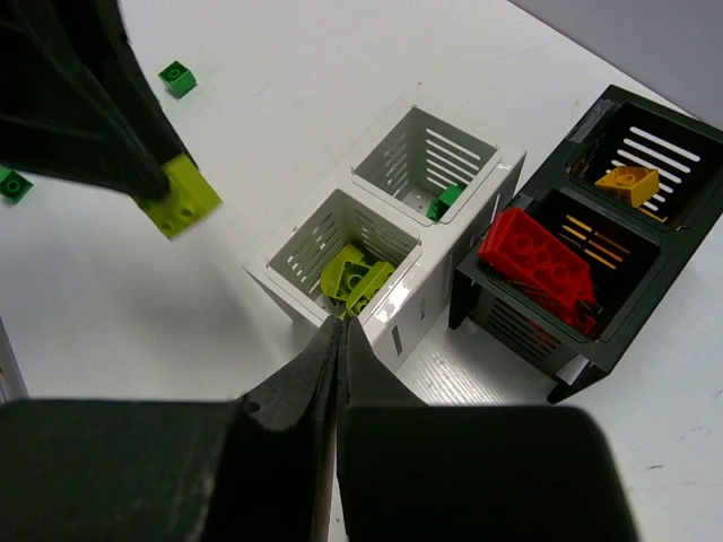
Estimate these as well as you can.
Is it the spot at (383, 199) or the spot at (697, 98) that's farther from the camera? It would be the spot at (697, 98).
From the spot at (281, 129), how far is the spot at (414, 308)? Somewhere around 32.1 centimetres.
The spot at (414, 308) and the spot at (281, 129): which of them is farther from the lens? the spot at (281, 129)
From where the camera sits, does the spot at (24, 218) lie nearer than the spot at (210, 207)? No
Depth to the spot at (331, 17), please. The spot at (331, 17) sits about 58.6 centimetres away.
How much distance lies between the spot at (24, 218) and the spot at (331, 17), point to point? Just about 46.2 centimetres.
